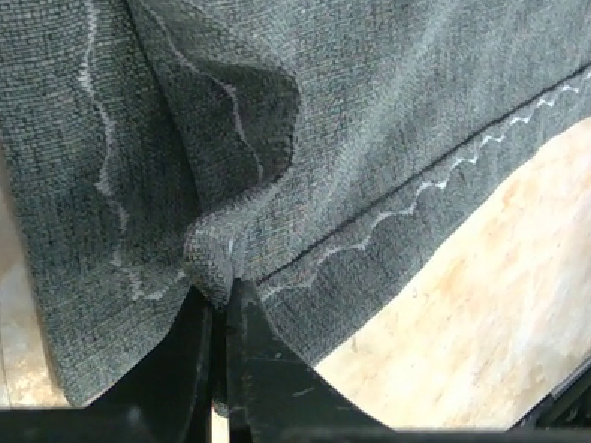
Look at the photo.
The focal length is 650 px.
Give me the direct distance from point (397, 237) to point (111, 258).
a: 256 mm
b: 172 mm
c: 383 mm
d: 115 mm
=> d
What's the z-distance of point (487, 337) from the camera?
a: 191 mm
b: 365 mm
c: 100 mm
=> b
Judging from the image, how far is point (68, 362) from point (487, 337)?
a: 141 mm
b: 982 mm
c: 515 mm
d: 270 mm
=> d
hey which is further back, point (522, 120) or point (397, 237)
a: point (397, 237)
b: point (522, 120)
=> b
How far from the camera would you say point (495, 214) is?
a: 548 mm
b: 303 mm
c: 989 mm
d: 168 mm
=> b
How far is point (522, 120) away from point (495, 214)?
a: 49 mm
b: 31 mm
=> a
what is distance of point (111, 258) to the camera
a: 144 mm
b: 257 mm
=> a
